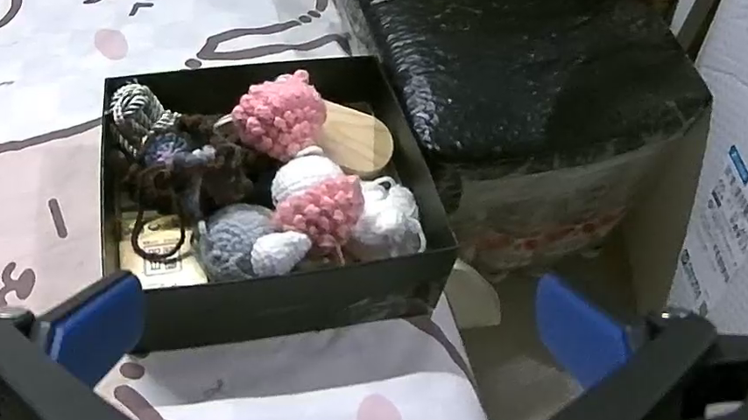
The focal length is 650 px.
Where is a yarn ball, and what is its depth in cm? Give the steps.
Location: (280, 115)
Edge pixels: (240, 137), (321, 96)
Size in the image = sqrt((321 - 240)^2 + (137 - 96)^2) = 91 px
Actual size: about 5.4 cm
Distance from the camera = focal length * actual size / size in the image = 650 * 5.4 / 91 = 38.6 cm
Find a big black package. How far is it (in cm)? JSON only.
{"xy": [543, 91], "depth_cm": 43.1}
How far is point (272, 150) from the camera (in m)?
0.38
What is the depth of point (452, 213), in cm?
44.0
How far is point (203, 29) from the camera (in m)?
0.58
